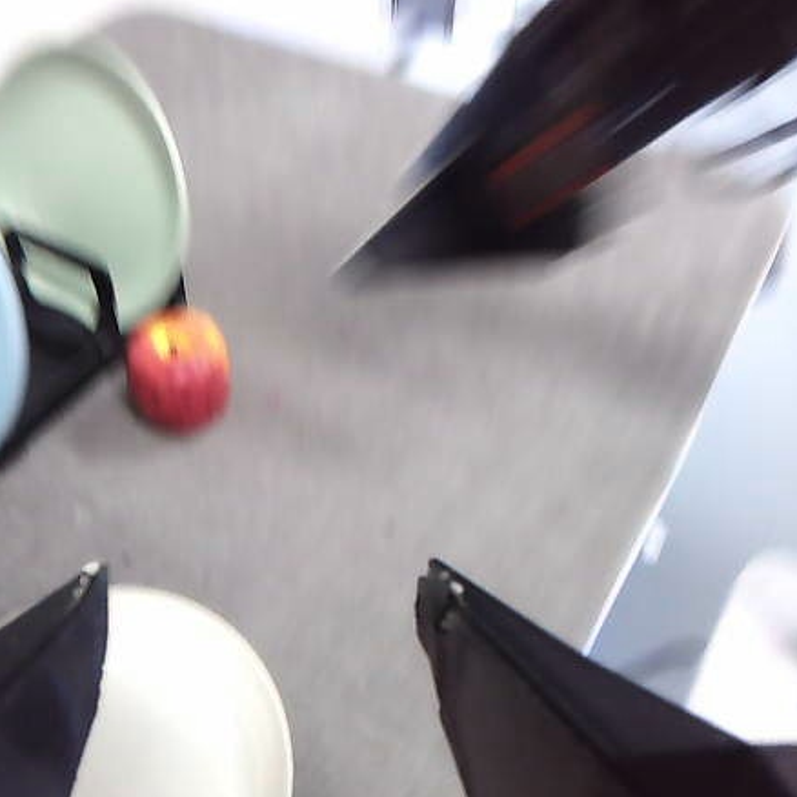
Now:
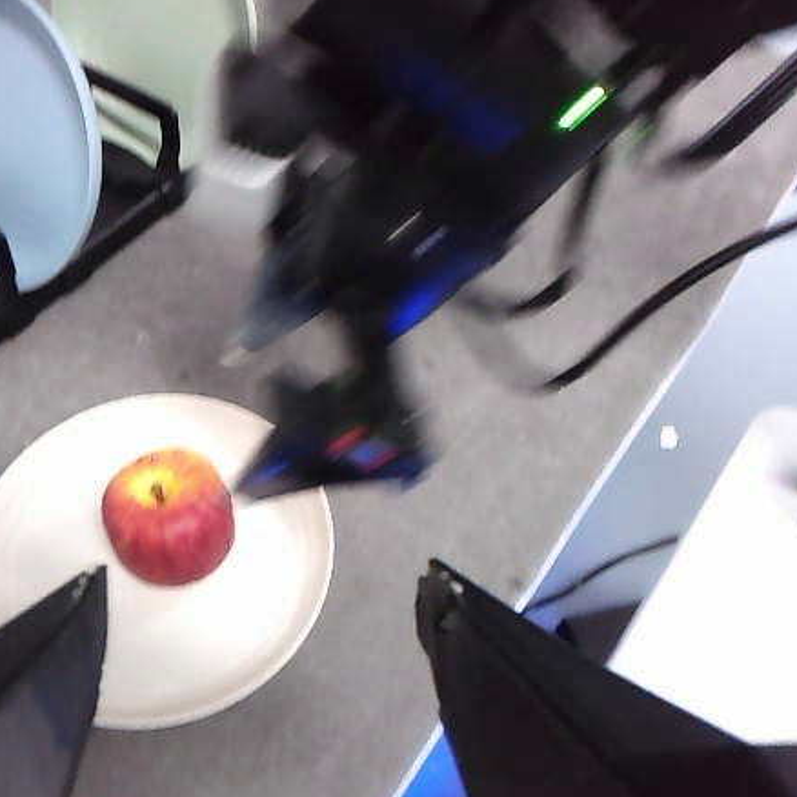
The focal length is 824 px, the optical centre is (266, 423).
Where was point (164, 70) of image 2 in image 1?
[97, 231]
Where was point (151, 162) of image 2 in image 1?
[90, 321]
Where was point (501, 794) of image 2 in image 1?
on the gripper
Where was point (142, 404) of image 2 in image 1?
hidden
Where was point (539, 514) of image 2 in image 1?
hidden
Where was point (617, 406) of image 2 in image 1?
[595, 565]
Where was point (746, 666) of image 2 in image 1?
out of view
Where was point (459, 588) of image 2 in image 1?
on the gripper
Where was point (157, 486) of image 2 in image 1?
hidden
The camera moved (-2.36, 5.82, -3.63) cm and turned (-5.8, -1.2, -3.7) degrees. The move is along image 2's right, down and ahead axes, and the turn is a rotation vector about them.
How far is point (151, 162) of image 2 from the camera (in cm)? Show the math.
Same point in image 1: (90, 321)
Lens distortion: small
Without the rotation = (90, 321) rotated by (5.8, 1.2, 3.7) degrees = (115, 225)
Shift in y = 225 - 162 = 63 px
Pixels from centre = 225 - 423 = -198 px
Depth = (focal length × move down - pixels from centre × move ahead) / shift = (824 × 5.82 - (-198) × (-3.63)) / 63 = (4795.68 - 718.74) / 63 = 4076.94 / 63 = 64.7 cm
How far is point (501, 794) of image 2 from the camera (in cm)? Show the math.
Same point in image 1: it moves with the camera, so can't triangulate
Depth ≈ 10.1 cm
